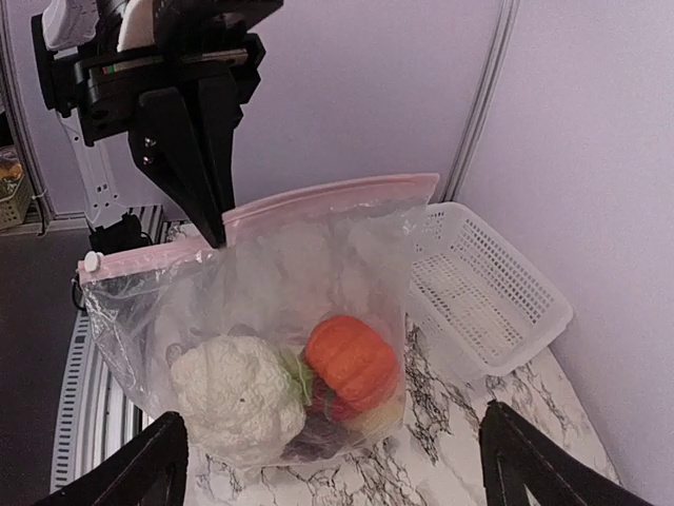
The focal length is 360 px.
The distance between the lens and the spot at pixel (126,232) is 51cm.
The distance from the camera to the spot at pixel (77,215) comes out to 70cm.
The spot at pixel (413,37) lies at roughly 66cm from the camera.
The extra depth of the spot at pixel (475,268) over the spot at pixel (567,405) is 21cm.
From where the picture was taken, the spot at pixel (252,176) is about 79cm away.
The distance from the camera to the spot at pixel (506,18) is 64cm.
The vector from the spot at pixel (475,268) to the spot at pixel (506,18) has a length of 58cm.
